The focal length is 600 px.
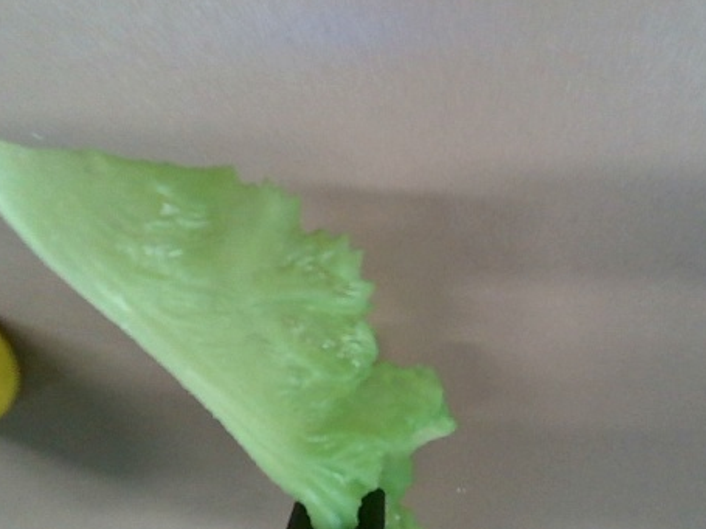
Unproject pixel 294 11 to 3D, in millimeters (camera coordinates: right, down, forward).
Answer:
(-15, -66, 162)

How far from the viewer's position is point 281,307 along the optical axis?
0.121 m

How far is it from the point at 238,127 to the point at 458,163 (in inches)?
2.44

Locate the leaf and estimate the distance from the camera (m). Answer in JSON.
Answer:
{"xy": [241, 320], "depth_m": 0.118}

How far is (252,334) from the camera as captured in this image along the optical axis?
0.389 ft

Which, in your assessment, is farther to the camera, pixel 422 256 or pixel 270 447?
pixel 422 256

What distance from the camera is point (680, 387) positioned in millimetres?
175

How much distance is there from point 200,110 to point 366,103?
0.152 ft

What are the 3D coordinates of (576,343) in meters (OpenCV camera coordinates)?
(0.067, 0.024, 0.176)

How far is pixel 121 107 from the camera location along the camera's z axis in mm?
175

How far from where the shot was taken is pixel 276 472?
12.2 cm

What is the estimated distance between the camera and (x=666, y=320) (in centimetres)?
17.0

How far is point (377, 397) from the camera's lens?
13.3 cm

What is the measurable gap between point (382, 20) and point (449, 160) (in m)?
0.040

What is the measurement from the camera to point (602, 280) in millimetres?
170

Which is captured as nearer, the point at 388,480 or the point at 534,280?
the point at 388,480

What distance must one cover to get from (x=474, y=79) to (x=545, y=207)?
4.0 centimetres

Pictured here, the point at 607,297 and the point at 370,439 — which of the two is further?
the point at 607,297
